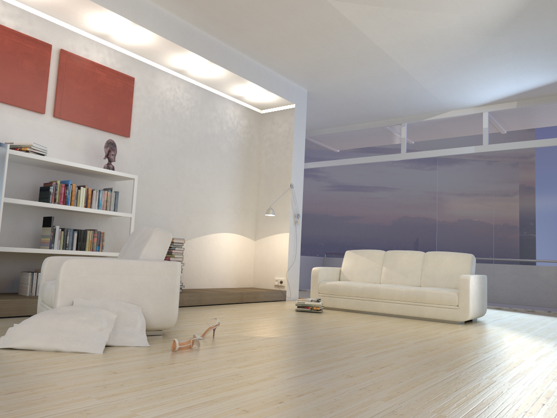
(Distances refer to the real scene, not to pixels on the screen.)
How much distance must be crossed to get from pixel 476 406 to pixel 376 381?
21.5 inches

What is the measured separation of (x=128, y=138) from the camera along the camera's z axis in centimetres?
622

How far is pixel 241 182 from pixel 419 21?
3645 mm

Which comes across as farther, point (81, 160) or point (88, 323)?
point (81, 160)

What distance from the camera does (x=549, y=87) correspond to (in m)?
7.71

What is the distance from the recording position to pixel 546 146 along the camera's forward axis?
8.06m

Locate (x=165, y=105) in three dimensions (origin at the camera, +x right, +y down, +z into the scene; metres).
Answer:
(-1.57, -1.45, 6.73)

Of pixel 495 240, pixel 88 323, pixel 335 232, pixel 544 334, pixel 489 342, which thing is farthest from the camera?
pixel 335 232

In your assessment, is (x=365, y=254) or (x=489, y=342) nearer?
(x=489, y=342)

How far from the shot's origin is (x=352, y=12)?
18.7ft

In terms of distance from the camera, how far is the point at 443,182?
9028 mm

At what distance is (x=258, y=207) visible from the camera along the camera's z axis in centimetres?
825

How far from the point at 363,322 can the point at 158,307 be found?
99.0 inches

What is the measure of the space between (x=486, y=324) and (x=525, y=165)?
12.2ft

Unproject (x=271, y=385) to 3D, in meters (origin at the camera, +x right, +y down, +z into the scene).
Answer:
(-0.03, 0.88, 2.42)

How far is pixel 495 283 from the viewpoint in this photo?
27.2ft

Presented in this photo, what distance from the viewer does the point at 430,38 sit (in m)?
6.25

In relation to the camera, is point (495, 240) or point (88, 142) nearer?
point (88, 142)

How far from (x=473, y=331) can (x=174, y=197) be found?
419 centimetres

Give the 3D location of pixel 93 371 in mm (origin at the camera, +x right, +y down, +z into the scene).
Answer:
(-968, 851, 2528)

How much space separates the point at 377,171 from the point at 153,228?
11464 mm

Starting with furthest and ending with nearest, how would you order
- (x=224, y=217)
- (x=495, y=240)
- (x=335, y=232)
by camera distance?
(x=335, y=232) > (x=495, y=240) > (x=224, y=217)

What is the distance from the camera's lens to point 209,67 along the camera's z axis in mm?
6661
